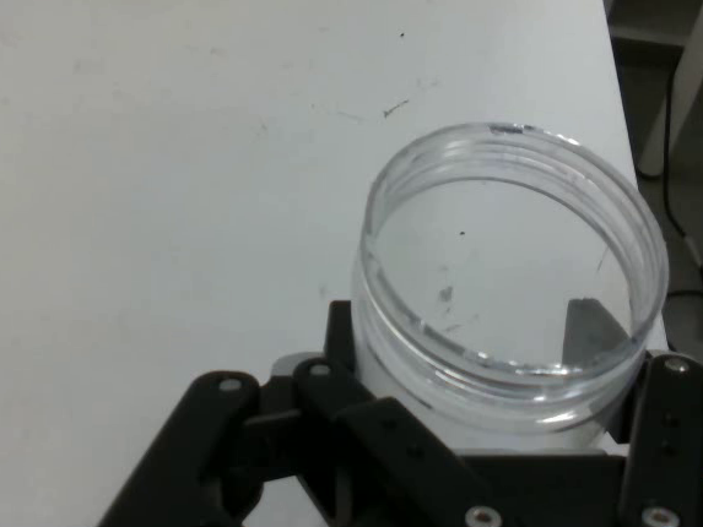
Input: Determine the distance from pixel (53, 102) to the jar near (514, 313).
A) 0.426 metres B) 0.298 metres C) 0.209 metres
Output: B
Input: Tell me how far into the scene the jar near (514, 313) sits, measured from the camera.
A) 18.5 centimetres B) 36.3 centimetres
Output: B
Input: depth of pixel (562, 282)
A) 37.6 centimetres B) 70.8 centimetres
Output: A
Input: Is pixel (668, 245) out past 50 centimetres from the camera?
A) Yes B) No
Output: A
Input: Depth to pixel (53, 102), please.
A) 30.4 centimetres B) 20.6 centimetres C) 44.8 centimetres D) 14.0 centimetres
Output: C
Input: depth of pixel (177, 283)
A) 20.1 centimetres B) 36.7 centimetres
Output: B
